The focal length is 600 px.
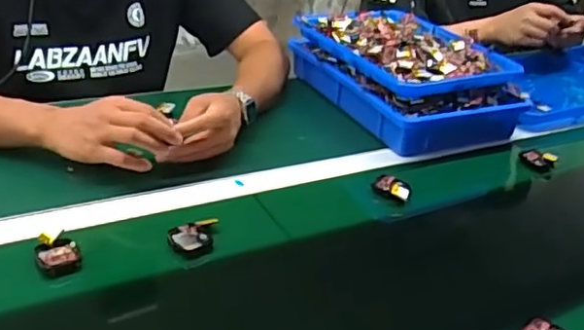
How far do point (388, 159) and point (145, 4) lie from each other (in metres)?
0.478

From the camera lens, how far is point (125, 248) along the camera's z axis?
0.612 m

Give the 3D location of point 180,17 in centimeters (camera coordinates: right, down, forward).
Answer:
(-18.7, -24.9, 101.9)

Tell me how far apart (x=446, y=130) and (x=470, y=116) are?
0.044 meters

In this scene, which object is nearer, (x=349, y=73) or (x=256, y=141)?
(x=256, y=141)

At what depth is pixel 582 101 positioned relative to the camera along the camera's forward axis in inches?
41.32

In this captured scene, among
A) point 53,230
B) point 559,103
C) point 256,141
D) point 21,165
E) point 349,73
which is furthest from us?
point 559,103

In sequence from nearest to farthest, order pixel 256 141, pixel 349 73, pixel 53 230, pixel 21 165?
pixel 53 230, pixel 21 165, pixel 256 141, pixel 349 73

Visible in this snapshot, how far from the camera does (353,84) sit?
90.7 centimetres

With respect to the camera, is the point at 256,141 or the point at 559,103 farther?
the point at 559,103

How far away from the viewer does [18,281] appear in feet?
1.889

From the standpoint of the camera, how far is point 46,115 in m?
0.723

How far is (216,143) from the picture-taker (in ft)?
2.466

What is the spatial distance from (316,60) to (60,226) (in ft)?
1.674

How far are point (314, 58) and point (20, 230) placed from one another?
537mm

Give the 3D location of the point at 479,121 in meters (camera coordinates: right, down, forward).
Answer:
(0.269, -0.063, 0.847)

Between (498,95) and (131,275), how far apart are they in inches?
23.07

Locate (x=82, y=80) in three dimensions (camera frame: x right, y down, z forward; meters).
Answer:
(-0.340, -0.137, 0.989)

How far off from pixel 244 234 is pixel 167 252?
8.4cm

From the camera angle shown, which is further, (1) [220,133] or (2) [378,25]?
(2) [378,25]

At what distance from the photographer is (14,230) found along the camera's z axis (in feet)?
1.987

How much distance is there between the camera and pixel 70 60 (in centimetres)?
97.4

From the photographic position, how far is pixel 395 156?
834 mm
